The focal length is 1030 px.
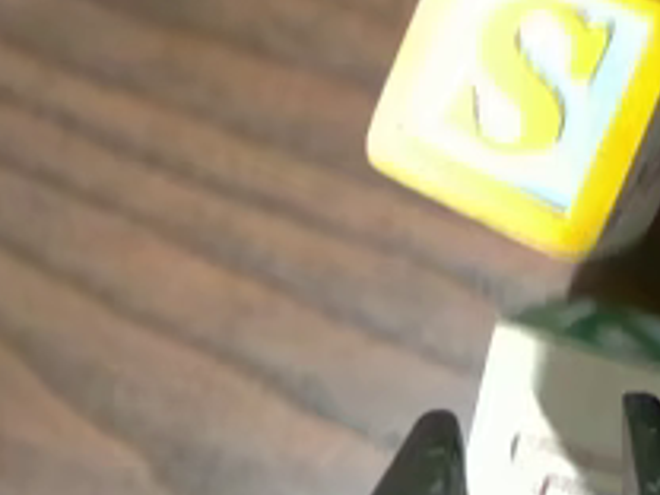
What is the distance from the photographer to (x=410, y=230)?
15.1cm

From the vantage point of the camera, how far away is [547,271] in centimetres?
14.1

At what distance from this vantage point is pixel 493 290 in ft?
0.476

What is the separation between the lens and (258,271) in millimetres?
164

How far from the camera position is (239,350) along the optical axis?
0.545ft

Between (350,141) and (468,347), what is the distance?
0.035m

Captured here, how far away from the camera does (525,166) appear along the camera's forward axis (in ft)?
0.364

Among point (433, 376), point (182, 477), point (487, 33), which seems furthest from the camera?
point (182, 477)

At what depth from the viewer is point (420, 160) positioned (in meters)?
0.117

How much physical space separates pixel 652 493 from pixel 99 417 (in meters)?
0.120

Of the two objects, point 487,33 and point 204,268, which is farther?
point 204,268

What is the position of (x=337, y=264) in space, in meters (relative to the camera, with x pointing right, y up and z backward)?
(0.002, -0.002, -0.157)

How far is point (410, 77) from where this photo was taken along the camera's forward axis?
0.117 metres

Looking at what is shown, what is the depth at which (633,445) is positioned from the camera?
3.35 inches

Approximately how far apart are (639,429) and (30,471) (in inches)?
5.00

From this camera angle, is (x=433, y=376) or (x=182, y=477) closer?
(x=433, y=376)

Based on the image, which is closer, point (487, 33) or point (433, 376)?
point (487, 33)

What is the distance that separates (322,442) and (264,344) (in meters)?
0.017

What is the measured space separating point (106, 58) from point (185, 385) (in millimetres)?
55

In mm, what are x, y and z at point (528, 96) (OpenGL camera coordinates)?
(22, 16, -110)

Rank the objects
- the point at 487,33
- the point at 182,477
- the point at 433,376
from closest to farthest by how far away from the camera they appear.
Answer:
the point at 487,33, the point at 433,376, the point at 182,477

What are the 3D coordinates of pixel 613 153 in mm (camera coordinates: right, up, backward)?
(30, 10, -106)

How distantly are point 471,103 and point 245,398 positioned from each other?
2.79 inches
